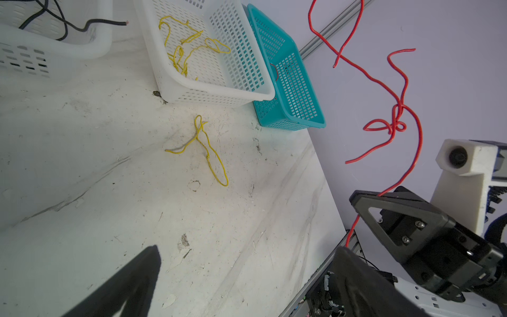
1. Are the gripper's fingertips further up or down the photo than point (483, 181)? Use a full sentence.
The gripper's fingertips are further down in the photo.
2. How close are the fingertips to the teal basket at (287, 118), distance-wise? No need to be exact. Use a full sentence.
The teal basket sits 374 millimeters from the gripper's fingertips.
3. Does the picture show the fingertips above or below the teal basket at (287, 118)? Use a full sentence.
The fingertips appear below the teal basket at (287, 118) in the picture.
